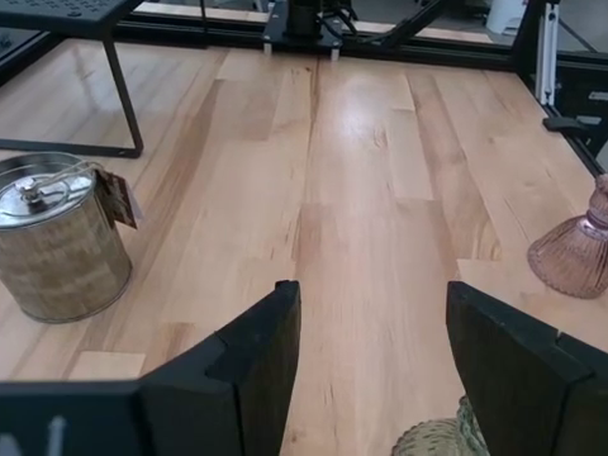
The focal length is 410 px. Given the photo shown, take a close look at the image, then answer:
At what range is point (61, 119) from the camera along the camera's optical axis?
0.495 m

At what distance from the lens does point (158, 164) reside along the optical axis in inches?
17.24

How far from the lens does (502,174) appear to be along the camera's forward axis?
448 millimetres

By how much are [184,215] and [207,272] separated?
0.074 metres

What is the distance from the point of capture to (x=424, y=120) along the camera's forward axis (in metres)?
0.527

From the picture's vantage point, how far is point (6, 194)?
0.265 m

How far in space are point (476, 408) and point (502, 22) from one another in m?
3.967

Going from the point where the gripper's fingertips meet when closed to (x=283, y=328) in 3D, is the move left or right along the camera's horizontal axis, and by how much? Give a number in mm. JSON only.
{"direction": "left", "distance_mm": 24}

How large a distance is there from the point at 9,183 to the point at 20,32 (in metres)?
0.482

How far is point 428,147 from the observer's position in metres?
0.481

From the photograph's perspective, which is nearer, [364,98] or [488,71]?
[364,98]

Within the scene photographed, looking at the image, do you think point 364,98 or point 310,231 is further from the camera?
point 364,98

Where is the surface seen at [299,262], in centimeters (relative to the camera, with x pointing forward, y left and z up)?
(34.4, 0.3, -2.9)

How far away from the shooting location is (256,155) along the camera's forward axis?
45.6 cm

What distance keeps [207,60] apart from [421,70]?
13.16 inches

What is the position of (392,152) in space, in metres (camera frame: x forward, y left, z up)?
(0.471, -0.103, 0.088)

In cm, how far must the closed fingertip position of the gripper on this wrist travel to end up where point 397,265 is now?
24.4

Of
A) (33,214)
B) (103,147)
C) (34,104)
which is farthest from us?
(34,104)

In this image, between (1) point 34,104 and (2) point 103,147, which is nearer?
(2) point 103,147

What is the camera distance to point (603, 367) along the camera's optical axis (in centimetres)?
5.8

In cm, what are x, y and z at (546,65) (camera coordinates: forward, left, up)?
(59.0, -36.7, 24.7)

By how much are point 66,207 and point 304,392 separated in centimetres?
18.5

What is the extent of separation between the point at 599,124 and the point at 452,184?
18.78 inches

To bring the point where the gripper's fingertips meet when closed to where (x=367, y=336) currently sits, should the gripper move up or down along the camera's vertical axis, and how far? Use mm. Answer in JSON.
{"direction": "down", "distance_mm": 58}

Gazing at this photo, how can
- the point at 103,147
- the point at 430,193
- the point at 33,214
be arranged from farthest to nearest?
the point at 103,147 > the point at 430,193 > the point at 33,214

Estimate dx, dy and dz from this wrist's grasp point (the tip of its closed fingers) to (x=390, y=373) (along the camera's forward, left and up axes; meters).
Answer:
(0.166, -0.040, -0.079)

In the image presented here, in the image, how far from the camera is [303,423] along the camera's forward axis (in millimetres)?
249
